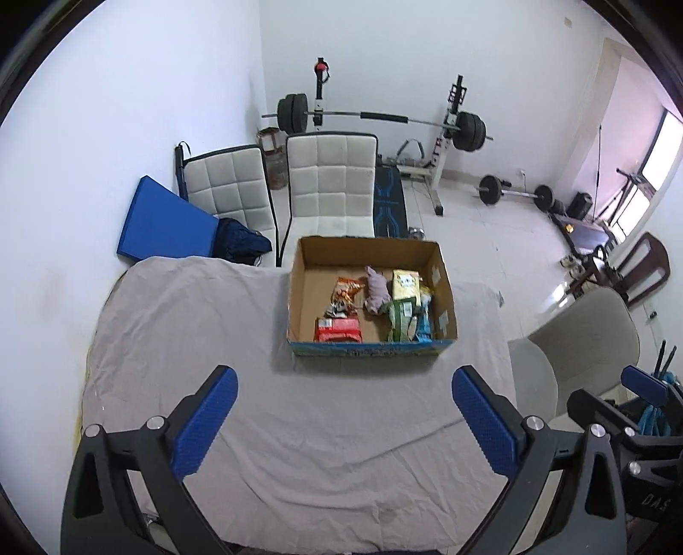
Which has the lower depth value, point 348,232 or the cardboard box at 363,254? cardboard box at 363,254
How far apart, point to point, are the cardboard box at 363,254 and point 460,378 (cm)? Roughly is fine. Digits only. 52
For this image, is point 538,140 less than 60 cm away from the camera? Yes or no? no
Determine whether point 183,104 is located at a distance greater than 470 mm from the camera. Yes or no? yes
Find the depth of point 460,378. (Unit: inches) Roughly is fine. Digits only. 4
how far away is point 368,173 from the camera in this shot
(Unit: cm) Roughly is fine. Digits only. 102
